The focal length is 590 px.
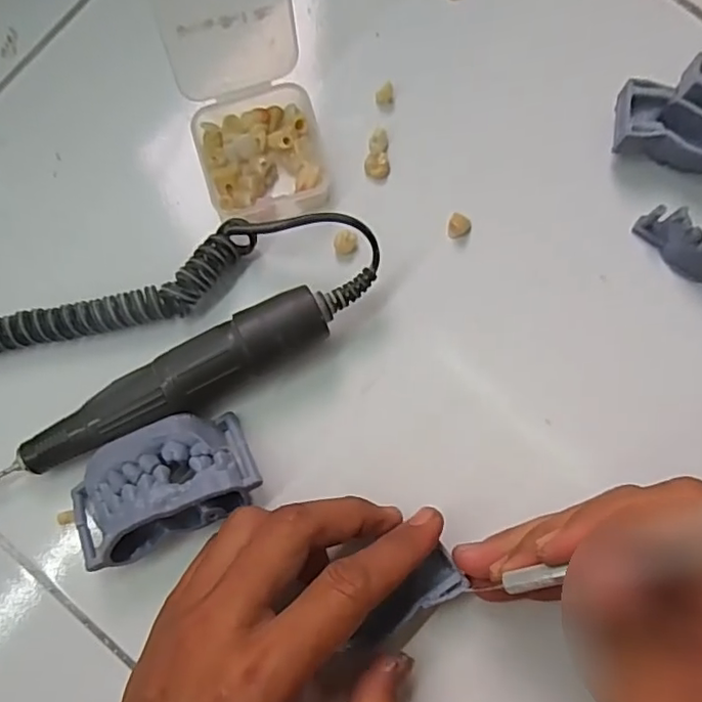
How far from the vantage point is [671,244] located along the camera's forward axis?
28.8cm

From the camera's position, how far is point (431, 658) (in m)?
0.243

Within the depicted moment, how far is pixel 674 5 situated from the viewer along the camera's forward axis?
0.328 meters

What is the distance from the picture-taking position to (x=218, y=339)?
0.252m

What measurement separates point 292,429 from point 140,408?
0.067 m

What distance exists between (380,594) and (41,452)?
6.07 inches

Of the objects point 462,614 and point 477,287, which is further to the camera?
point 477,287

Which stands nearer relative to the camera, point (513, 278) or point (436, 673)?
point (436, 673)

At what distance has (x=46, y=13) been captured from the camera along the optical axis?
0.351m

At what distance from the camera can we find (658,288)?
11.40 inches

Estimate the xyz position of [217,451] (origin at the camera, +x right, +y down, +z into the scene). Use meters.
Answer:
(-0.058, 0.045, 0.247)

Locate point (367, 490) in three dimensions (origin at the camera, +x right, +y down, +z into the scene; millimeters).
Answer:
(7, 64, 260)

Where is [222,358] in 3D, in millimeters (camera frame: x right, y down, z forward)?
(-54, 5, 246)

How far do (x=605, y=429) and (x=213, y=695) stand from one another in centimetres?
20.0

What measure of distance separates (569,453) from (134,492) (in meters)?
0.190

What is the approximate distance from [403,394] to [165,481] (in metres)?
0.112

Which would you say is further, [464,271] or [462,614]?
[464,271]

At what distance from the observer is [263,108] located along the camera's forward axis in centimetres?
29.6

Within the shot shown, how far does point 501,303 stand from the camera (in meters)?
0.287

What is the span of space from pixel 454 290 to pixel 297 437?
0.099 meters

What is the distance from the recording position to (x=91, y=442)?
24.3 centimetres
